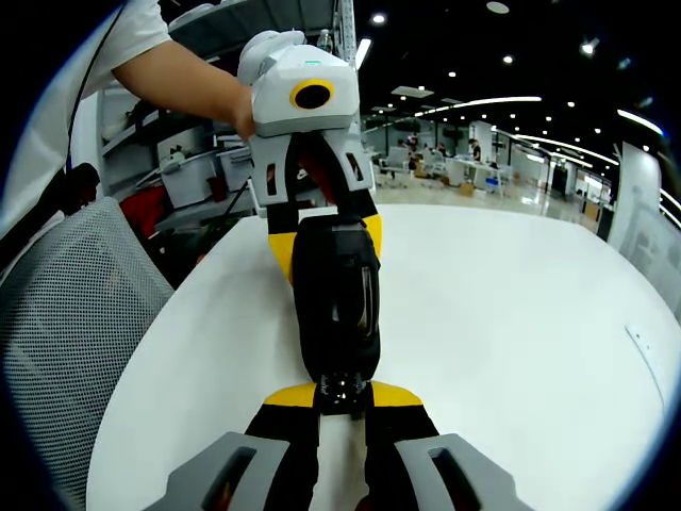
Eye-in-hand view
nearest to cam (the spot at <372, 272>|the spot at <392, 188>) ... The spot at <372, 272>.
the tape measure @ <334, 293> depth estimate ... 0.1 m.
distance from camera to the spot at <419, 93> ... 3.7 m.
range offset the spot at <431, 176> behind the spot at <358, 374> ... 4.1 m.
